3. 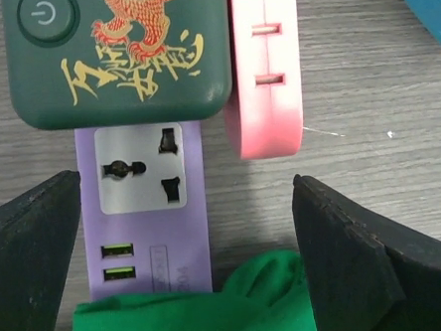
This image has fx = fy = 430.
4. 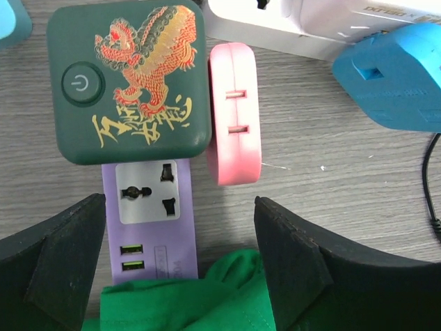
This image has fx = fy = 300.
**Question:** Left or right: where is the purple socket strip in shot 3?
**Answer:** left

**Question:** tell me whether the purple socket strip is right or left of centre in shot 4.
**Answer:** left

